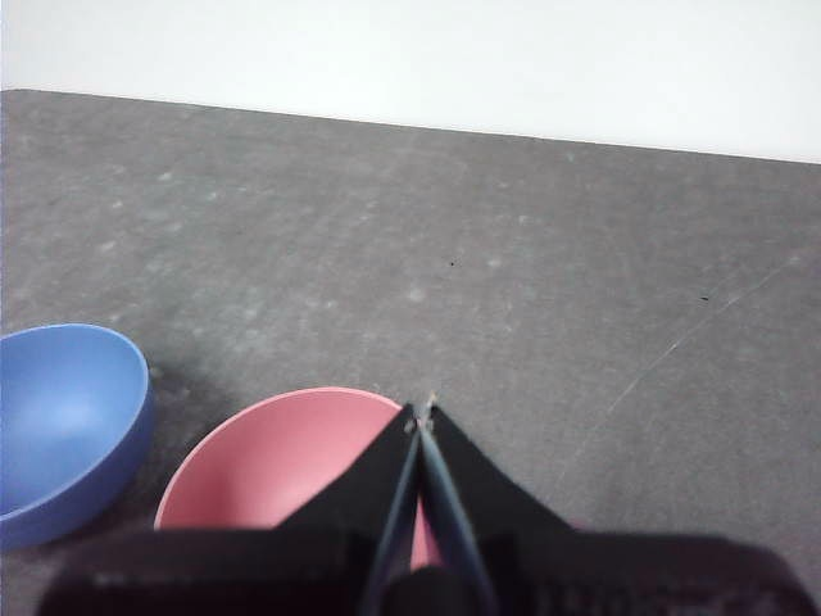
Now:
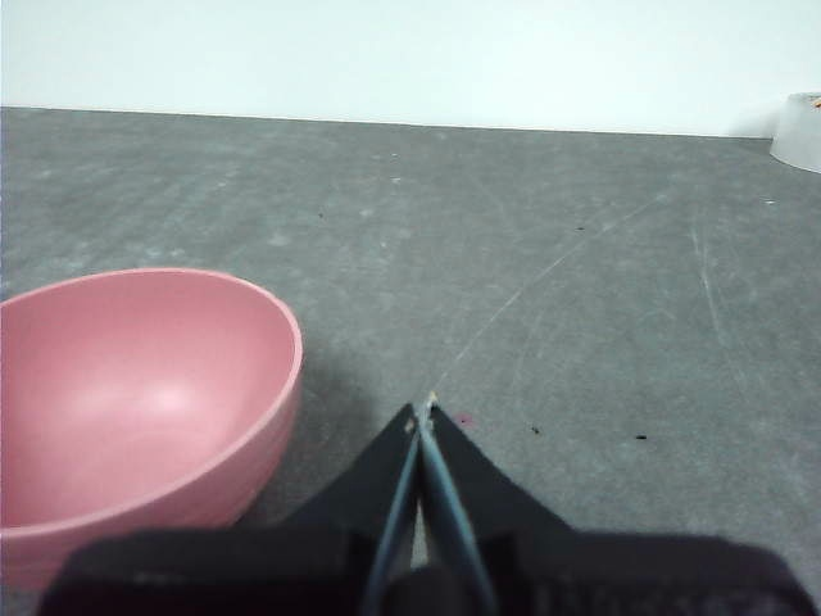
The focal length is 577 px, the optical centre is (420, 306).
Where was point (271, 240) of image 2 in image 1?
[409, 295]
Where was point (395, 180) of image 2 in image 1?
[522, 219]
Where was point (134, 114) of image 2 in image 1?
[279, 117]
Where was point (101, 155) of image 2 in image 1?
[257, 174]
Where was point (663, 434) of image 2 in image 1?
hidden
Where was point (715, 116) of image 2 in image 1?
out of view
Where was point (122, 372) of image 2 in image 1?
[309, 464]
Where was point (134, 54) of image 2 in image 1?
[281, 61]
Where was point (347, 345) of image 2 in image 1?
[478, 429]
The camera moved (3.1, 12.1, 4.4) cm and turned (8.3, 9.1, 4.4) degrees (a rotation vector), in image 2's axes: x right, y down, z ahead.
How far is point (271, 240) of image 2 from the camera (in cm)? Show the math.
Same point in image 1: (409, 295)
Lens distortion: small
With the camera's turn undone = (409, 295) rotated by (-8.3, -9.1, -4.4) degrees = (318, 384)
Disparity in y = 384 − 240 = 144 px
Pixels from centre = 384 − 306 = 78 px
Depth = (focal length × move down − pixels from centre × move ahead) / disparity = (577 × 12.1 − 78 × 4.4) / 144 = (6981.7 − 343.2) / 144 = 6638.5 / 144 = 46.1 cm
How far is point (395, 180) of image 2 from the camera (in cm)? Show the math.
Same point in image 1: (522, 219)
Lens distortion: small
With the camera's turn undone = (522, 219) rotated by (-8.3, -9.1, -4.4) degrees = (425, 300)
Disparity in y = 300 − 180 = 120 px
Pixels from centre = 300 − 306 = -6 px
Depth = (focal length × move down − pixels from centre × move ahead) / disparity = (577 × 12.1 − (-6) × 4.4) / 120 = (6981.7 − (-26.4)) / 120 = 7008.1 / 120 = 58.4 cm
